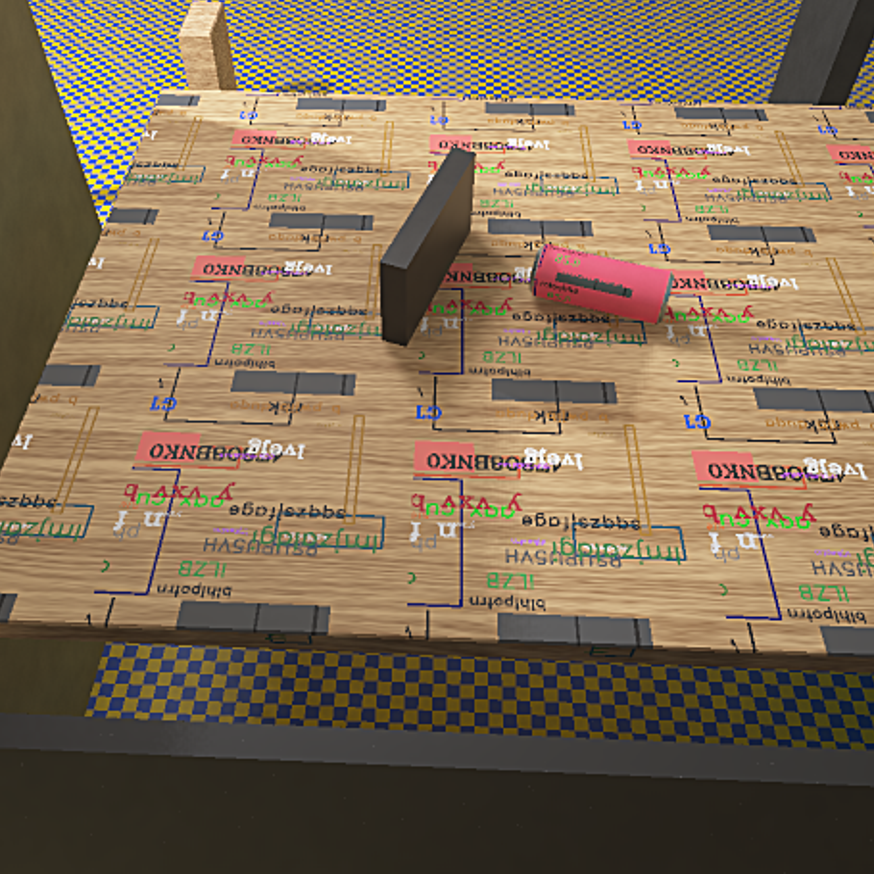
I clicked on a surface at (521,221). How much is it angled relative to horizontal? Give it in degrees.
0
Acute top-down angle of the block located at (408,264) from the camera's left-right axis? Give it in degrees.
70
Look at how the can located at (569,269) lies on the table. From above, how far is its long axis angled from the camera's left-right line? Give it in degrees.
18
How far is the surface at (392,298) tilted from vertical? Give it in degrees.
0
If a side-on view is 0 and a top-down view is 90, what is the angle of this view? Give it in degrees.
51
